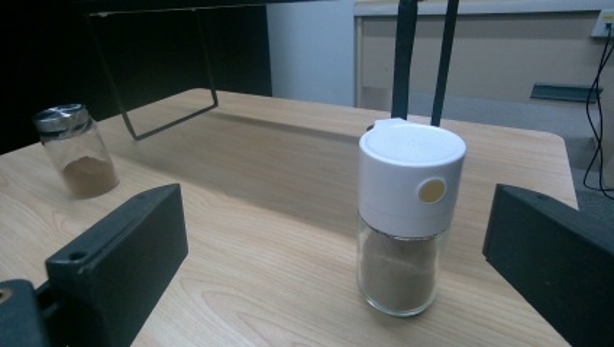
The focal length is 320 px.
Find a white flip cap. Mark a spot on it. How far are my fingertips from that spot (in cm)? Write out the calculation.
Where the fingertips would meet: pixel (331, 191), depth ≈ 11.2 cm
White flip cap: pixel (404, 232), depth ≈ 22.3 cm
Ahead = object depth - fingertip depth = 22.3 - 11.2 = 11.1 cm
Right of the fingertips ≈ 6.1 cm
Down from the fingertips ≈ 3.5 cm
Distance = √(ahead² + right² + down²) = √(11.1² + 6.1² + 3.5²) = 13.1 cm
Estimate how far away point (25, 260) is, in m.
0.372
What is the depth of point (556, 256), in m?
0.072
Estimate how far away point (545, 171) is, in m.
0.474
